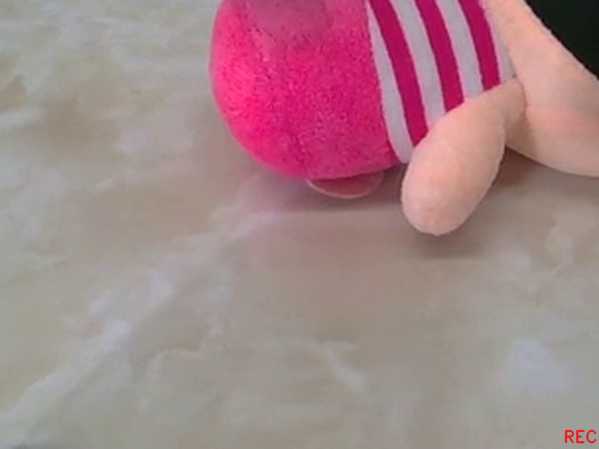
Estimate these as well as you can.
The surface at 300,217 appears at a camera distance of 245 millimetres.
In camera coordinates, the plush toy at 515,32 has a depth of 208 millimetres.
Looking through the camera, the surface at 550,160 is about 226 millimetres away.
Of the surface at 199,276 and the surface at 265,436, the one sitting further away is the surface at 199,276.
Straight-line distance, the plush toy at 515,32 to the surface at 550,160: 41 millimetres.
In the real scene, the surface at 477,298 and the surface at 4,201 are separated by 155 millimetres, point to point.
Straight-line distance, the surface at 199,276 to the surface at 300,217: 37 millimetres.
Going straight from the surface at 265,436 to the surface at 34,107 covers 164 millimetres.
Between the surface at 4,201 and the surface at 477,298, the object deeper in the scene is the surface at 4,201.
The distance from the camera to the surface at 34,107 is 294 millimetres.
